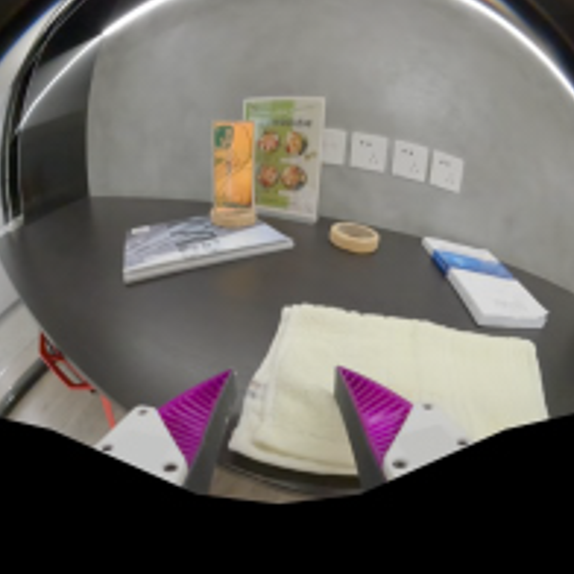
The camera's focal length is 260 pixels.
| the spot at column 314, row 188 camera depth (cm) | 56.9 |
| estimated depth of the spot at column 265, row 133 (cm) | 54.1 |
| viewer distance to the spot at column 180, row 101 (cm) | 58.4 |
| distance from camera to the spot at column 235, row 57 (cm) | 47.8 |
